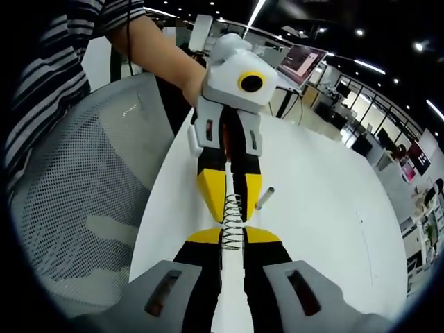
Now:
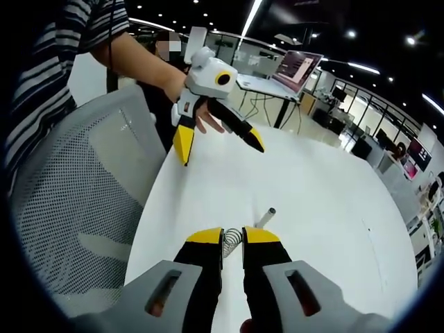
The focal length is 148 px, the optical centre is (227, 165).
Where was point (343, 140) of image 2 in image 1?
[344, 135]
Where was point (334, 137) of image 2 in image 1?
[335, 131]
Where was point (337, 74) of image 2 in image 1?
[342, 70]
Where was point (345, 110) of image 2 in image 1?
[348, 106]
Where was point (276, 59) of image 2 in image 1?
[282, 50]
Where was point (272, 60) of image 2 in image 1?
[277, 51]
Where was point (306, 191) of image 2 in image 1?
[305, 180]
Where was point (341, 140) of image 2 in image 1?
[342, 135]
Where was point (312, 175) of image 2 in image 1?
[311, 166]
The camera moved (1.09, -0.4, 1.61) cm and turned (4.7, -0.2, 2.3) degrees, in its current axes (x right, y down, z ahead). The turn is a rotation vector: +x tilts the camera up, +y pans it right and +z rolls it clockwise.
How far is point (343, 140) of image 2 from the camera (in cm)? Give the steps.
Same point in image 1: (344, 135)
Lens distortion: too large to triangulate
Estimated depth: about 403.2 cm
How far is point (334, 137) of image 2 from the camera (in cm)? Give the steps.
Same point in image 1: (335, 131)
Lens distortion: too large to triangulate
Estimated depth: about 390.1 cm
